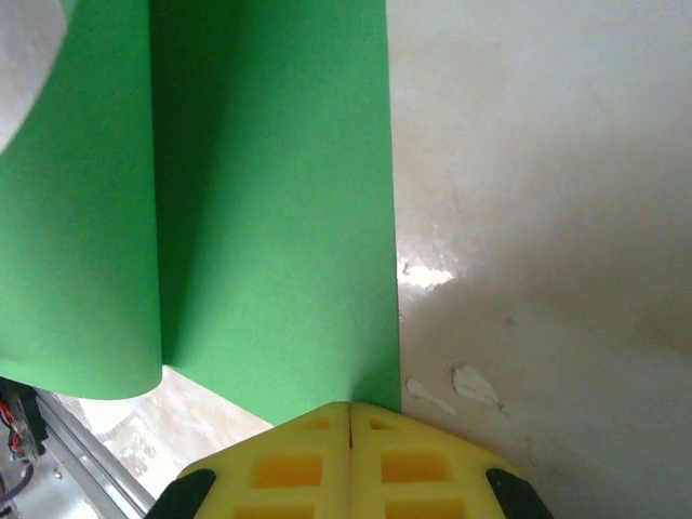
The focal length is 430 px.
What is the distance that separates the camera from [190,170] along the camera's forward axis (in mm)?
103

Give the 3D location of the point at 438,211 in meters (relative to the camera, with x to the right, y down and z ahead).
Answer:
(0.014, -0.008, 0.066)

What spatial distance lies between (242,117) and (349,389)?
0.202ft

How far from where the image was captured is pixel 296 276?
0.299 ft

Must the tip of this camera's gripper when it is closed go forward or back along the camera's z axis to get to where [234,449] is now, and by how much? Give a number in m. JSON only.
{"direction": "back", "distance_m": 0.023}

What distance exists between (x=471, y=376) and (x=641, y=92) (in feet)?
0.154

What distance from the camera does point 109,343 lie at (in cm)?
11.1

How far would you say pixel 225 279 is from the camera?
0.108m

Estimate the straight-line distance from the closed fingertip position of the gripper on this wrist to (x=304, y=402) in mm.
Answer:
15

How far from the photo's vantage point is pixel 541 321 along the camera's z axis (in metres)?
0.061

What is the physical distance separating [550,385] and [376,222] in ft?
0.123

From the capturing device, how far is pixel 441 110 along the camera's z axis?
0.199 ft

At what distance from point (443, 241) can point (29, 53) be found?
0.158 meters

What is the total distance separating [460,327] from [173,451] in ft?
0.498

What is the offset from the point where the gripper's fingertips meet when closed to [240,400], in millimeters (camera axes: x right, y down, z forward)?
(-31, 5, 31)

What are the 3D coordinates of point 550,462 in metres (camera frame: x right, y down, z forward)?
(0.033, 0.032, 0.067)

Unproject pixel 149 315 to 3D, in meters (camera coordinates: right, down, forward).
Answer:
(-0.054, 0.014, 0.117)

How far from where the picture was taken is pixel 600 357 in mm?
58

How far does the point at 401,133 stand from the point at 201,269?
0.071m

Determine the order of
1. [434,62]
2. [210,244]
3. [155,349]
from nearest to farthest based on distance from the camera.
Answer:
[434,62], [210,244], [155,349]

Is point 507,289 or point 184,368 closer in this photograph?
point 507,289

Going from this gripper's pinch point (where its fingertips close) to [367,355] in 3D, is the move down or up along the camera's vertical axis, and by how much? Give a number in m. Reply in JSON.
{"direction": "up", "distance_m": 0.017}

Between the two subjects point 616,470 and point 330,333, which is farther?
point 330,333

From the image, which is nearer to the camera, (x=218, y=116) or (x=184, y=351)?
(x=218, y=116)

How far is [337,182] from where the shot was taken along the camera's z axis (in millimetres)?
76

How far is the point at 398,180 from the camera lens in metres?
0.069

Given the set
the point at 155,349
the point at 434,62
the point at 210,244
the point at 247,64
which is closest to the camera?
the point at 434,62
